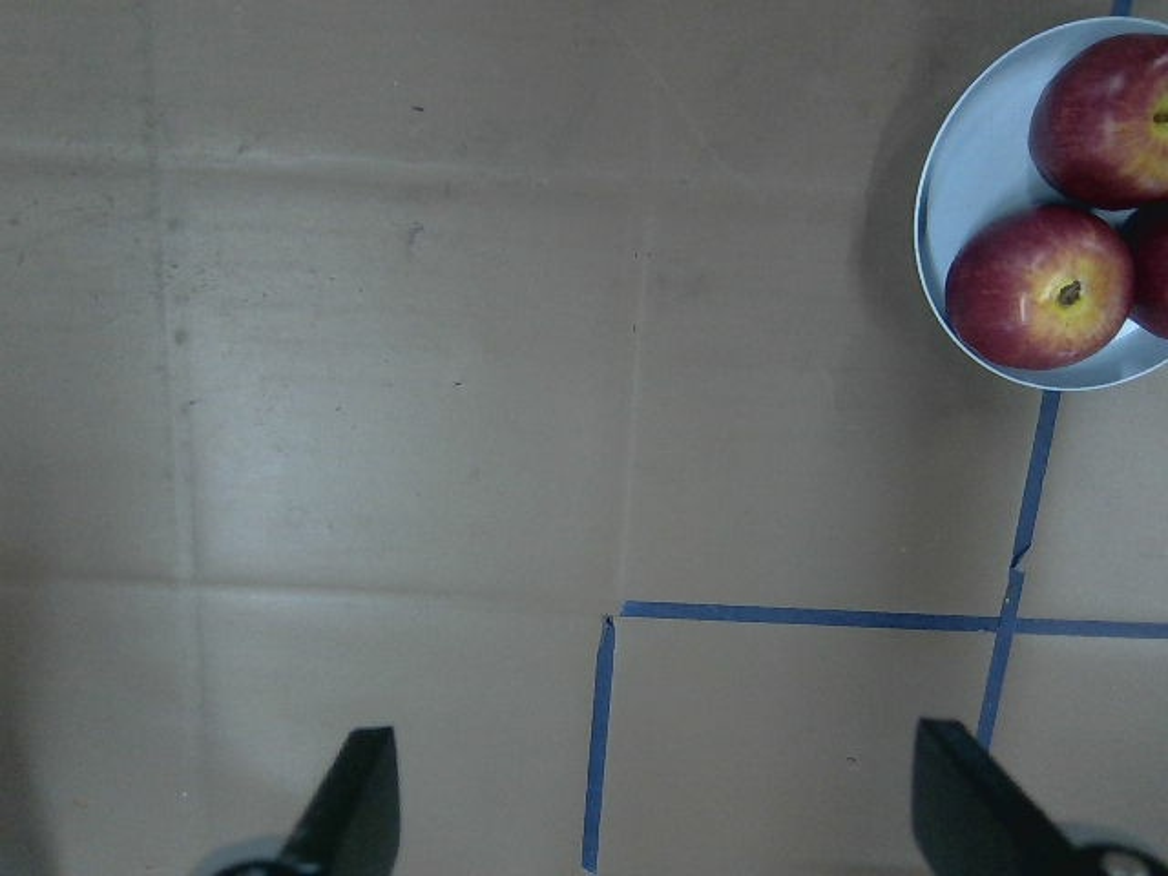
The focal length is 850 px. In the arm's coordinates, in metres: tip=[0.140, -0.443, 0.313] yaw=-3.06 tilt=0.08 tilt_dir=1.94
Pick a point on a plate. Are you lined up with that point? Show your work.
Plate: pixel (979, 177)
Where the gripper would land: (600, 443)
Error right in the picture ≈ 0.196 m
Error up in the picture ≈ 0.136 m
Picture right, in the arm's axes = (cos(yaw), sin(yaw)) = (cos(-3.06), sin(-3.06)) = (-0.997, -0.082)
Picture up, in the arm's axes = (-sin(yaw), cos(yaw)) = (0.082, -0.997)
Move = error right × picture right + error up × picture up = 0.196 × (-0.997, -0.082) + 0.136 × (0.082, -0.997) = (-0.184, -0.152) m
Goal = tip + move = (0.140, -0.443) + (-0.184, -0.152) = (-0.044, -0.595) m
Distance to move = √((-0.184)² + (-0.152)²) = 0.239 m
Lined up (within 0.02 m)? 0.239 ≥ 0.02, so no
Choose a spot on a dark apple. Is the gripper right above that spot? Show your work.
Dark apple: pixel (1041, 283)
Where the gripper would land: (600, 443)
Error right in the picture ≈ 0.199 m
Error up in the picture ≈ 0.082 m
Picture right, in the arm's axes = (cos(yaw), sin(yaw)) = (cos(-3.06), sin(-3.06)) = (-0.997, -0.082)
Picture up, in the arm's axes = (-sin(yaw), cos(yaw)) = (0.082, -0.997)
Move = error right × picture right + error up × picture up = 0.199 × (-0.997, -0.082) + 0.082 × (0.082, -0.997) = (-0.192, -0.098) m
Goal = tip + move = (0.140, -0.443) + (-0.192, -0.098) = (-0.052, -0.541) m
Distance to move = √((-0.192)² + (-0.098)²) = 0.216 m
Lined up (within 0.02 m)? 0.216 ≥ 0.02, so no
